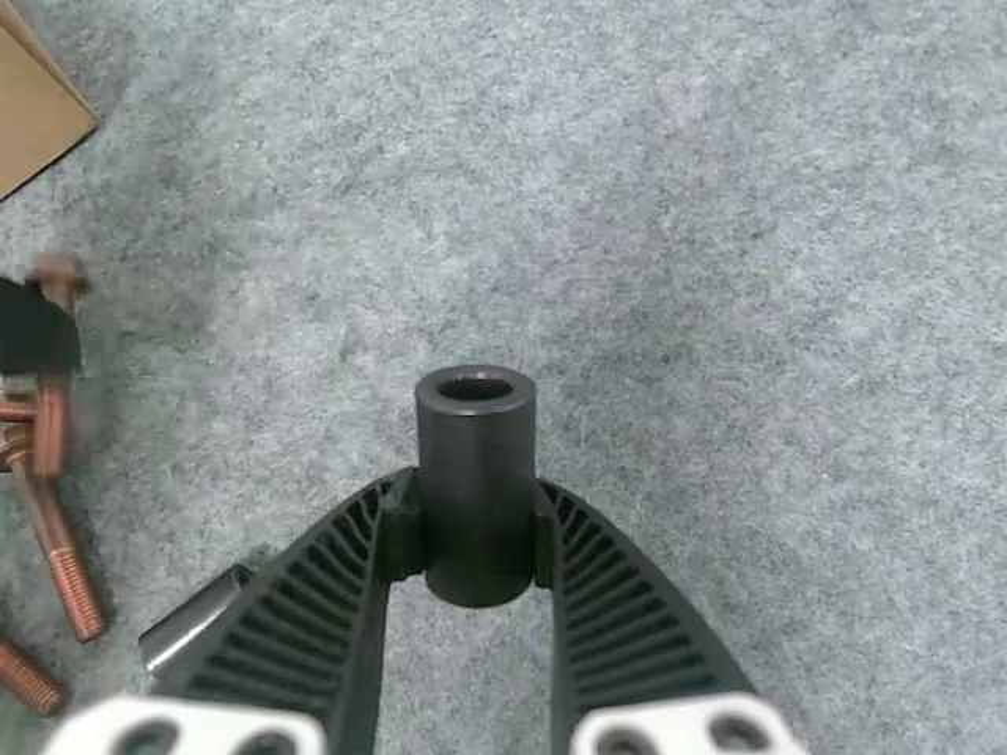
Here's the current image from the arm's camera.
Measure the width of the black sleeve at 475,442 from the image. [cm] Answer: Best guess: 1.9 cm.
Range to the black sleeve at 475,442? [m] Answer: Looks like 0.110 m.
